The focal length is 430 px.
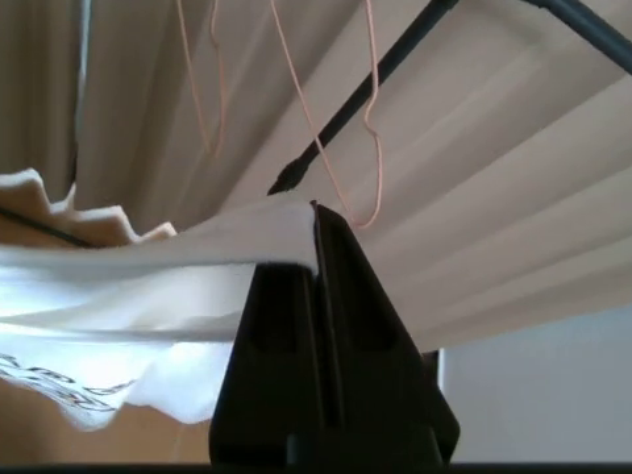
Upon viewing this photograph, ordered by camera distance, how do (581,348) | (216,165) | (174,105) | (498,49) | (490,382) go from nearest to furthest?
(498,49)
(174,105)
(216,165)
(581,348)
(490,382)

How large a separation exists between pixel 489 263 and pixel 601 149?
0.442 m

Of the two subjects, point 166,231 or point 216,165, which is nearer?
point 216,165

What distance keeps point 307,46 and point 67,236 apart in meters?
0.945

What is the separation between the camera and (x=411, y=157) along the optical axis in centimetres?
89.5

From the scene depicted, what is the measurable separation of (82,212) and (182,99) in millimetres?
678

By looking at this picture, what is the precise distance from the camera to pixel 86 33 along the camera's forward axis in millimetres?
730

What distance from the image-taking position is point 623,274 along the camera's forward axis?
1.103m

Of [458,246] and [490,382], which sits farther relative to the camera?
[490,382]

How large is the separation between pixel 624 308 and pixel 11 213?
169.4 centimetres

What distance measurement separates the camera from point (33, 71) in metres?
0.885

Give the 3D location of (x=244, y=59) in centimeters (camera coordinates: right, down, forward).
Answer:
(-13.6, -33.3, 79.7)

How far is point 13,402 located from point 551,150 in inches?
52.05

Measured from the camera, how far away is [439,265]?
1217 mm

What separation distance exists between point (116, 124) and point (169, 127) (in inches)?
6.01

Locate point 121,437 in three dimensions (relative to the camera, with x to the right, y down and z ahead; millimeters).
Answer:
(-520, 539, 1097)

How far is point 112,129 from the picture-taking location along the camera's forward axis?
958 mm

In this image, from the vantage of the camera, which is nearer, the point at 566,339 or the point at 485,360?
the point at 566,339

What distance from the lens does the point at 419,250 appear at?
116.7 centimetres

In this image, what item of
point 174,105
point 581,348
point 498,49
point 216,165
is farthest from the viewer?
point 581,348

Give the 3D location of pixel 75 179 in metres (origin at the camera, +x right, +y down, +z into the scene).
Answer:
(-0.682, -0.163, 1.157)

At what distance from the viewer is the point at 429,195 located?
97.1cm

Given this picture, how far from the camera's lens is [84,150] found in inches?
38.87
